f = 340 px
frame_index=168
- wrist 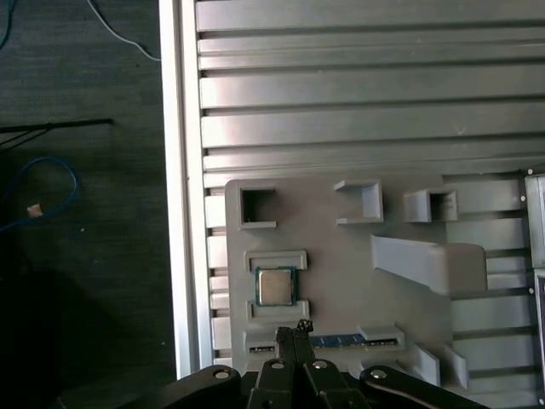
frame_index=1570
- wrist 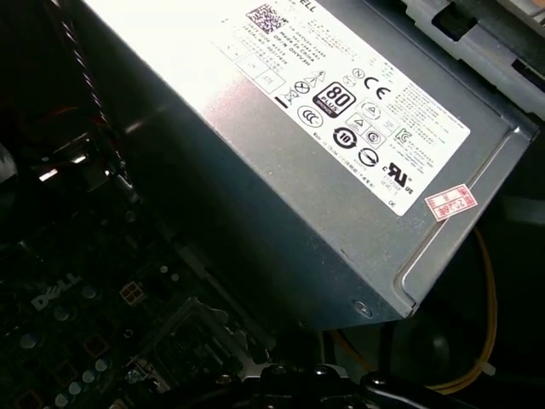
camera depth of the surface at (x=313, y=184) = 0.09m.
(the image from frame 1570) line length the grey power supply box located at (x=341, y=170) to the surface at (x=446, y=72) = 0.06m.
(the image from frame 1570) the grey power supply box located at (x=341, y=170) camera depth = 0.09m.
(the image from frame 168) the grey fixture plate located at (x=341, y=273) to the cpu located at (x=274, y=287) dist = 0.07m.
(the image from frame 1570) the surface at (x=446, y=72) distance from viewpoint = 0.11m.
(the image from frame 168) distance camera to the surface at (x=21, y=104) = 1.19m.
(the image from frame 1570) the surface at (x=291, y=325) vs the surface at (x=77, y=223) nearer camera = The surface at (x=291, y=325).
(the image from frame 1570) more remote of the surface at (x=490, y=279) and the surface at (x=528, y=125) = The surface at (x=490, y=279).
